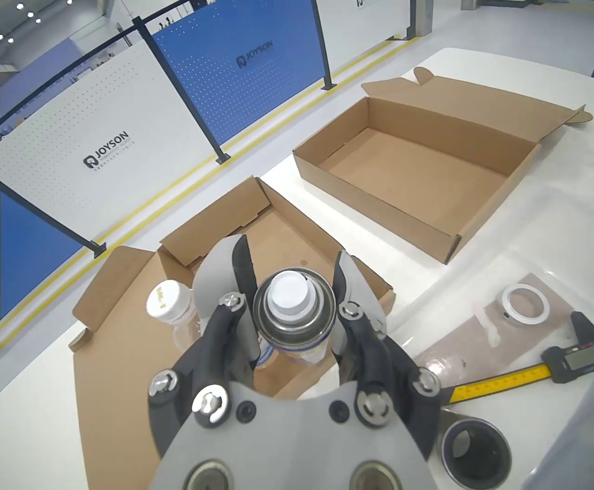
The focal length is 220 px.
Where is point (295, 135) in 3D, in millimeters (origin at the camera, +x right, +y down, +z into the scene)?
(25, -1123, 2062)

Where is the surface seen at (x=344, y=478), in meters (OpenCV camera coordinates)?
(0.011, 0.049, 0.046)

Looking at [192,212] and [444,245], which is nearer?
[444,245]

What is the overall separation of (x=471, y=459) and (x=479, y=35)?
12.539 feet

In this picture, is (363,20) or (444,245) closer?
(444,245)

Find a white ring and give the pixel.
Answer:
(526, 305)

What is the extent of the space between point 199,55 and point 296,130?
3.191 ft

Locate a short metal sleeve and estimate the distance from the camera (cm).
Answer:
[474, 447], 16.5 cm

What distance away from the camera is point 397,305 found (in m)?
0.291

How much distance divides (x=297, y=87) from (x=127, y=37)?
5.018 feet

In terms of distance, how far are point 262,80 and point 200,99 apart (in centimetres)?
62.9

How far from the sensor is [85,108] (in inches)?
57.98

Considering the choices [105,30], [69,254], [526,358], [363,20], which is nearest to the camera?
[526,358]

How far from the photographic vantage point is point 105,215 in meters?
1.957

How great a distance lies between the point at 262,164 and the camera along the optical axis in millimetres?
1966

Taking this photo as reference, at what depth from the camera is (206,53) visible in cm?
169.5

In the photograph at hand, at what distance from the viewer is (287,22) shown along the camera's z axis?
1.859m

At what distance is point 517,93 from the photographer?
1.430ft

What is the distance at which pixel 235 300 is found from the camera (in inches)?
3.95

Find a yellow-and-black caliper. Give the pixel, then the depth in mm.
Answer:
[511, 378], 210 mm

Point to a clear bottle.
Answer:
[163, 299]
